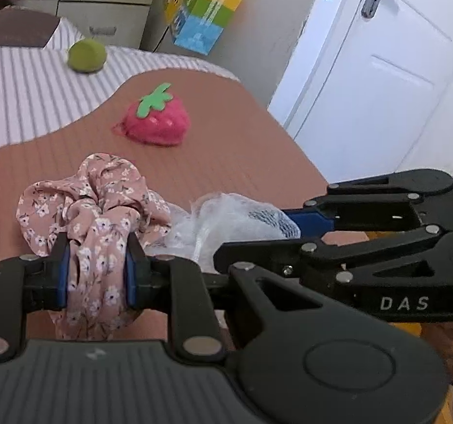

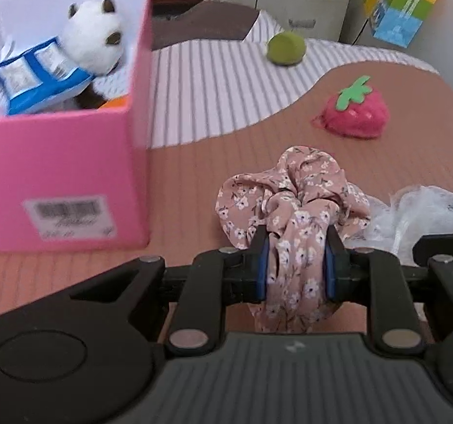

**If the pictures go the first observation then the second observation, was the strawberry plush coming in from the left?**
yes

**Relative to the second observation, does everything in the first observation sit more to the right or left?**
left

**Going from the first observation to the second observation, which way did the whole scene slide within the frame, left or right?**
right

